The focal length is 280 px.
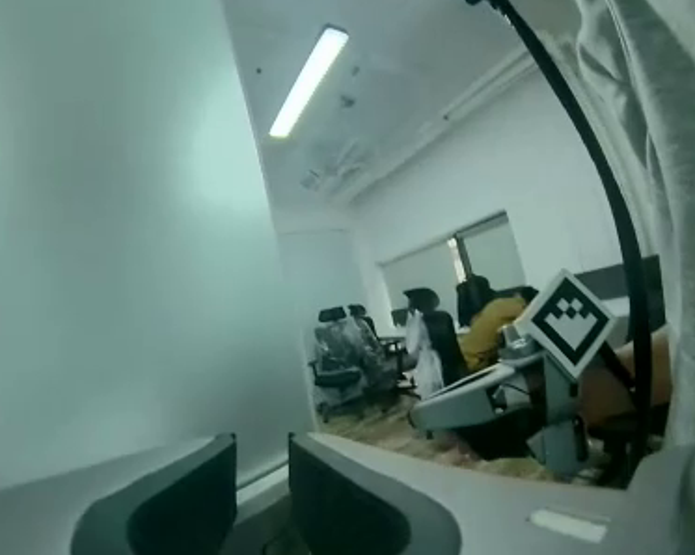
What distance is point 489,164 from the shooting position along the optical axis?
3.04 metres

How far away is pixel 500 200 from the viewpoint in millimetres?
2990

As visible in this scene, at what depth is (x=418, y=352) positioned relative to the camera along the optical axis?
197.1cm

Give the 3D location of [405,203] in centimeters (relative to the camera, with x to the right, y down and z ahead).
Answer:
(78.6, -97.6, 382.3)

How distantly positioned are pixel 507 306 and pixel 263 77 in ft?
9.50

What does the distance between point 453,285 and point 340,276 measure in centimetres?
143.6

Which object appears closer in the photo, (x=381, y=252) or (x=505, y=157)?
(x=505, y=157)

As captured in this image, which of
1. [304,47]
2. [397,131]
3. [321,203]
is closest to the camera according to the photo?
[304,47]

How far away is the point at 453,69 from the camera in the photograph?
8.940 feet

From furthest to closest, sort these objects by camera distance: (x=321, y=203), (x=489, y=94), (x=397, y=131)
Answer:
(x=321, y=203) → (x=397, y=131) → (x=489, y=94)

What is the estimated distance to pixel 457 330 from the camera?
2.66 meters

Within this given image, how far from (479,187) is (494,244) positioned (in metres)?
0.65

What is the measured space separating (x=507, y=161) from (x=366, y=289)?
2314 mm

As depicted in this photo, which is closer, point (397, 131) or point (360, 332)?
point (360, 332)

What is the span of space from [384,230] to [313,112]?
1832 mm

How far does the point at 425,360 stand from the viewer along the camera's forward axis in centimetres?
191.4

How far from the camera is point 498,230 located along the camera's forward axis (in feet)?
10.02

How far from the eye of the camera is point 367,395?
9.655 ft

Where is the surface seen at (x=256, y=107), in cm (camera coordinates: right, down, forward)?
(-87.8, -186.1, 266.6)

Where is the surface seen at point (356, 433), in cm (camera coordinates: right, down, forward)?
(13.7, 135.6, 229.8)

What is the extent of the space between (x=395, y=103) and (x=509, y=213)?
1715 mm

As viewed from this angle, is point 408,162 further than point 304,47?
Yes

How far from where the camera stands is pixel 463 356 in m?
1.85
